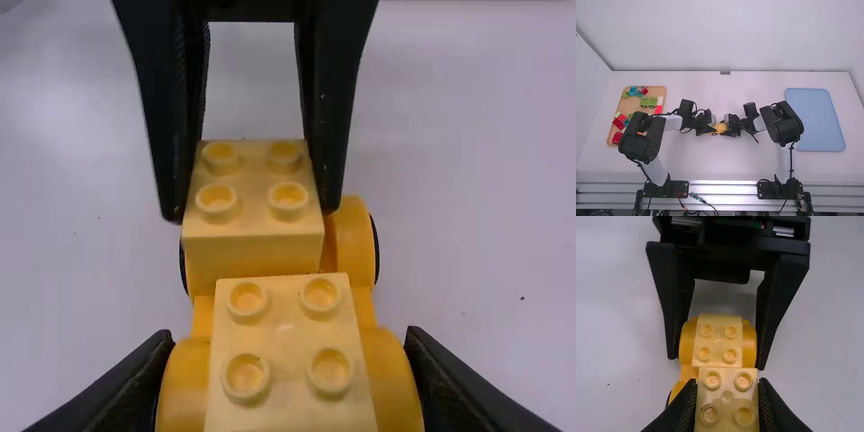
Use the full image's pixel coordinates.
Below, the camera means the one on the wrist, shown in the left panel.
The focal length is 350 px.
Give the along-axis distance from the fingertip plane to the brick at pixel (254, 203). About 0.008m
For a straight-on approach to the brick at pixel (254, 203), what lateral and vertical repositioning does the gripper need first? Left by 0.009m, up by 0.039m
